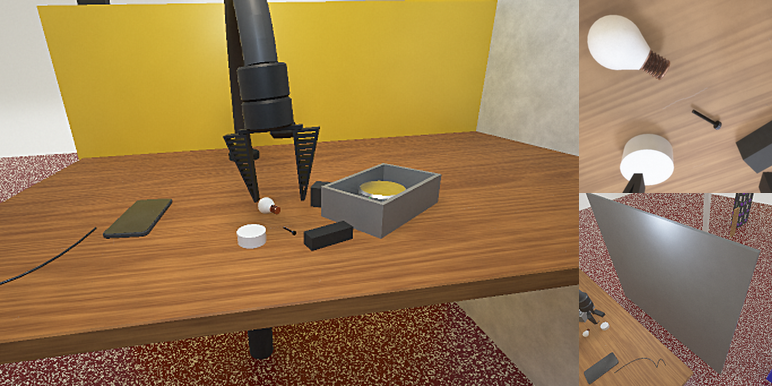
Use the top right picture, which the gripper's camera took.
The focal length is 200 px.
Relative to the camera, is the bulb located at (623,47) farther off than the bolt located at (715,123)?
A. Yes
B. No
B
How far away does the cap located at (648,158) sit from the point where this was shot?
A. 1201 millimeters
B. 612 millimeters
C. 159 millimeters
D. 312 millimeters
C
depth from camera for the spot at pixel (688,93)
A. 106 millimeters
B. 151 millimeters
B
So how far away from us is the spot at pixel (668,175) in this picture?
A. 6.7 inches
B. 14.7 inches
A
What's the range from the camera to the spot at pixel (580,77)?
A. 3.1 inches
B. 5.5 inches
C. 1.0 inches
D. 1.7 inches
B
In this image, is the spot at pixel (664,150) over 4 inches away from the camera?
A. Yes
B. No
A
